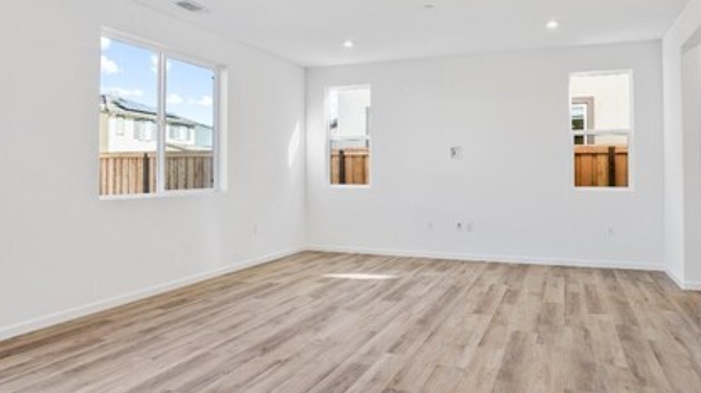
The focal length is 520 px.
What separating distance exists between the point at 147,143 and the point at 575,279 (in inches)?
176

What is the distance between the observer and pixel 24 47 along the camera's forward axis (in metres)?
3.65

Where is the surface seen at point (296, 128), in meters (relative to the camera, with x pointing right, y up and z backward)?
(-0.75, 0.96, -7.28)

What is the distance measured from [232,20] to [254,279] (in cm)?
263

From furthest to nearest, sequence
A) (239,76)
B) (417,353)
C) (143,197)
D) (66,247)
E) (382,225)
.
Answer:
(382,225), (239,76), (143,197), (66,247), (417,353)

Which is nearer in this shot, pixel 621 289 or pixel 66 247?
pixel 66 247

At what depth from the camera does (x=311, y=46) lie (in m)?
6.16

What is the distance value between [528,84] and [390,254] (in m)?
2.82

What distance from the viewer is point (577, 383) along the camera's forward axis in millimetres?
2800

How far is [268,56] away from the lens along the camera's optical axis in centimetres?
657

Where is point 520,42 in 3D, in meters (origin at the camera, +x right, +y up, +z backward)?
(1.96, 1.78, -5.98)

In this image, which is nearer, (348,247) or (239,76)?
(239,76)

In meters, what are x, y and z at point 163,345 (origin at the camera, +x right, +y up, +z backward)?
(-1.21, -0.96, -3.45)

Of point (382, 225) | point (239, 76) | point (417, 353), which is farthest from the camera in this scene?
point (382, 225)

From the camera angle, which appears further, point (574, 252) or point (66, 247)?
point (574, 252)

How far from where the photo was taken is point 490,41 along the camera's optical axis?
5.92 metres

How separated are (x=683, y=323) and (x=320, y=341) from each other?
8.75 feet

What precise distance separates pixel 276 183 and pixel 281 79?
1.38m

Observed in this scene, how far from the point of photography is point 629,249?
602cm

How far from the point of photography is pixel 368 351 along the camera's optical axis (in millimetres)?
3320

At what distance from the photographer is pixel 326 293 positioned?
492 cm

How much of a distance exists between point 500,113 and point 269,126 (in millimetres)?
2900

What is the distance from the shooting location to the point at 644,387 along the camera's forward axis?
2.74 meters
